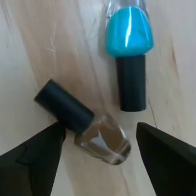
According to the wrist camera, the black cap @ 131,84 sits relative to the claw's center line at 30 mm up.
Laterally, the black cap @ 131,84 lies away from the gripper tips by 15 mm right.
